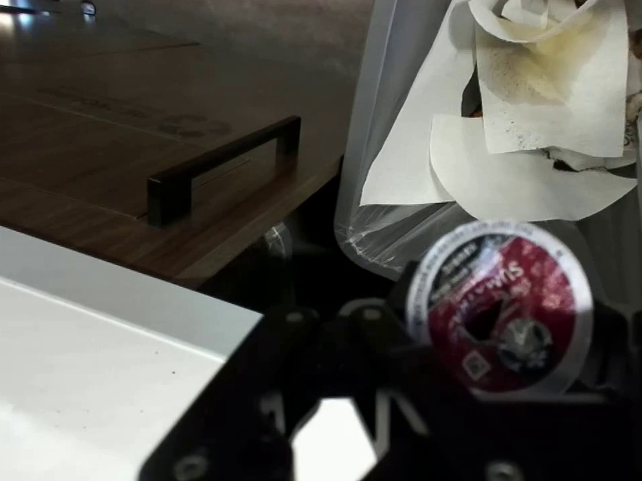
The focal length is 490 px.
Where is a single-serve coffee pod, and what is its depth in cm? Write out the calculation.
Position in the image: (499, 308)
Edge pixels: (406, 309), (592, 309)
Size in pixels = 592 - 406 = 186 px
True size: about 5.0 cm
Depth = focal length * true size / size in pixels = 490 * 5.0 / 186 = 13.2 cm
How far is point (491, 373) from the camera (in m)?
0.13
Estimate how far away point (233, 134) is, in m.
0.52
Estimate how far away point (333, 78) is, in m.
0.89
